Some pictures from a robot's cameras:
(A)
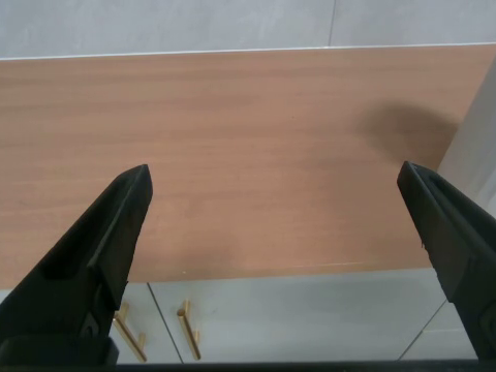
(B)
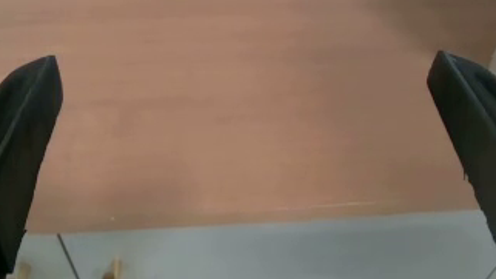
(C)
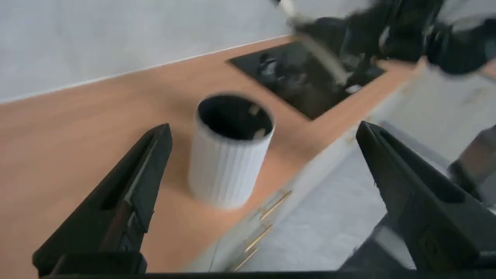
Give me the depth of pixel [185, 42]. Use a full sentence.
Along the camera's viewing axis, pixel [185, 42] is 0.898 metres out.
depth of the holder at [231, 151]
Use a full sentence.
Relative to the camera, the holder at [231, 151] sits at a depth of 0.400 metres.
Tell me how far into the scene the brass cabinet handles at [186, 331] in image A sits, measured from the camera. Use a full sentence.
The distance between the camera and the brass cabinet handles at [186, 331] in image A comes out to 0.425 metres.
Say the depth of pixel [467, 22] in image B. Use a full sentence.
The z-distance from the camera to pixel [467, 22] in image B is 0.525 metres.
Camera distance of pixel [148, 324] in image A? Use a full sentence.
The distance between the lens and pixel [148, 324] in image A is 0.430 metres.
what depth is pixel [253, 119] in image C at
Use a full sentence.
In camera coordinates, pixel [253, 119] in image C has a depth of 0.490 metres.
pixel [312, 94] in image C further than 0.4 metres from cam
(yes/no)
yes
